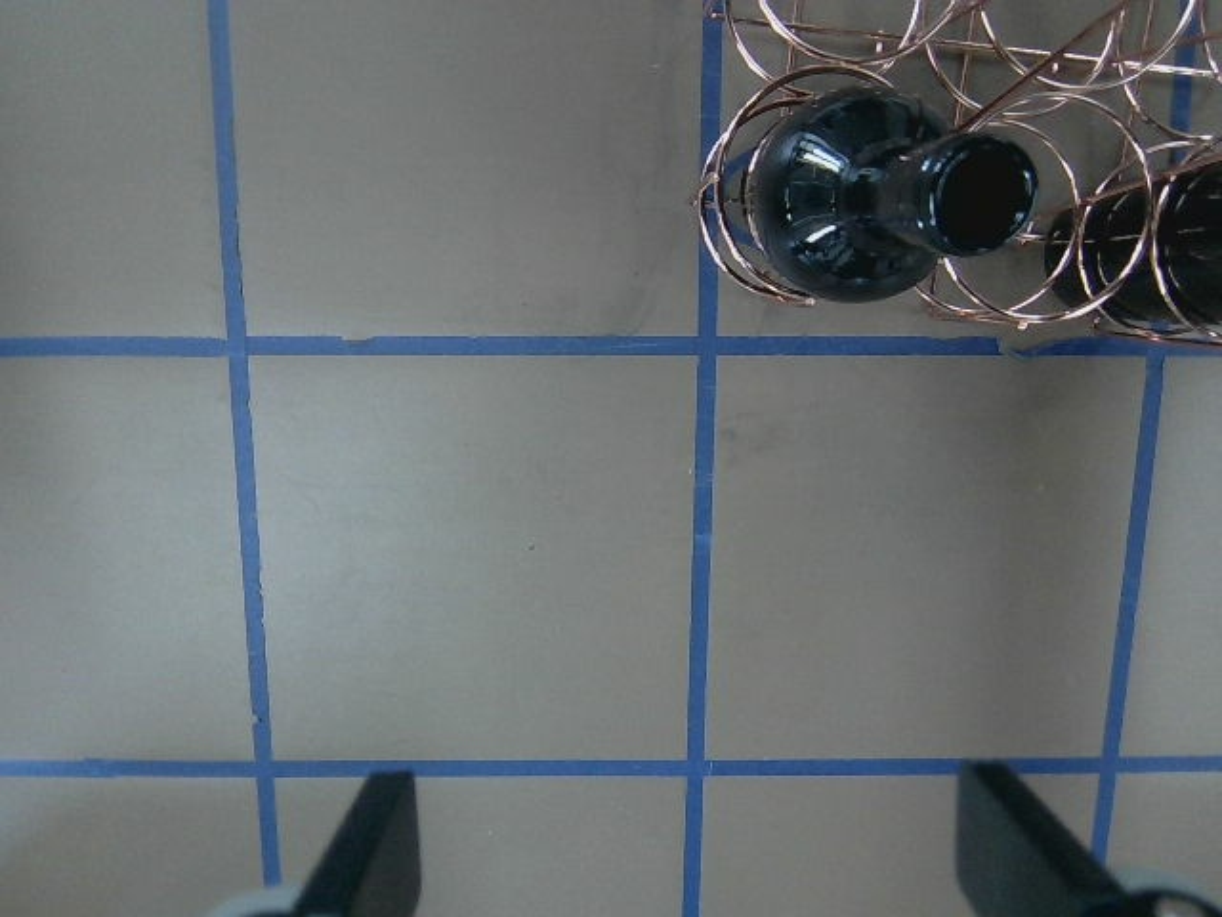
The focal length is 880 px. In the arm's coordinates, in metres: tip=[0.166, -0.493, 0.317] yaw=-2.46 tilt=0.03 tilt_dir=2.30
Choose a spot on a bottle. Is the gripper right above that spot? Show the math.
Bottle: pixel (863, 186)
Going straight down, the gripper lands at: (638, 497)
Offset right in the picture ≈ 0.062 m
Offset up in the picture ≈ 0.125 m
Picture right, in the arm's axes = (cos(yaw), sin(yaw)) = (cos(-2.46), sin(-2.46)) = (-0.777, -0.630)
Picture up, in the arm's axes = (-sin(yaw), cos(yaw)) = (0.630, -0.777)
Move = offset right × picture right + offset up × picture up = 0.062 × (-0.777, -0.630) + 0.125 × (0.630, -0.777) = (0.031, -0.136) m
Goal = tip + move = (0.166, -0.493) + (0.031, -0.136) = (0.197, -0.629) m
Length of the move = √(0.031² + (-0.136)²) = 0.139 m
Lined up (within 0.02 m)? 0.139 ≥ 0.02, so no
